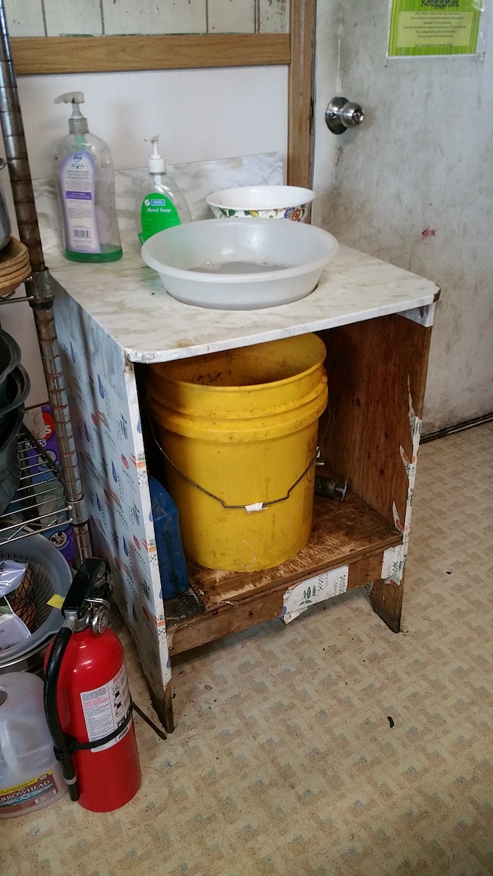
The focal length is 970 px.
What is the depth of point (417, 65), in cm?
189.6
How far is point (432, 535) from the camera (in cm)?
203.9
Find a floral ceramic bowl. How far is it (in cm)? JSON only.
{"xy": [262, 202], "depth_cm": 177.1}
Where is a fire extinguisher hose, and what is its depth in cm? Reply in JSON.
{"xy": [54, 714], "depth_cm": 137.3}
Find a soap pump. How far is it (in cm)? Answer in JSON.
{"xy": [85, 191], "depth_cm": 159.1}
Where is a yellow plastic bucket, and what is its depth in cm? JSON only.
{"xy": [241, 448], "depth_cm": 149.9}
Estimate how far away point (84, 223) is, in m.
1.607
